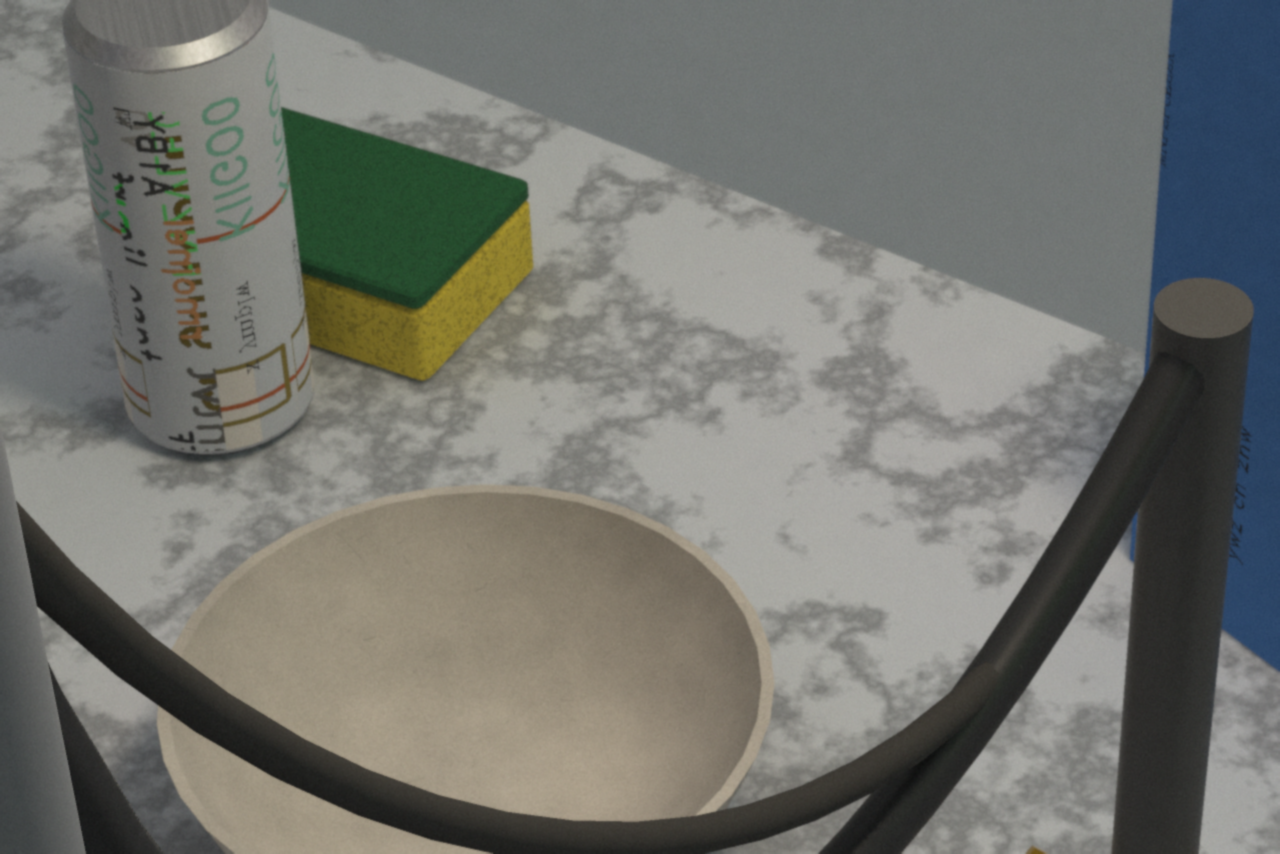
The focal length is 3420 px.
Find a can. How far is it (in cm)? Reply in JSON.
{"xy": [193, 217], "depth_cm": 88.9}
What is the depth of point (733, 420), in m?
0.95
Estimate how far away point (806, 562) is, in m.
0.90
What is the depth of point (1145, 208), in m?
2.09
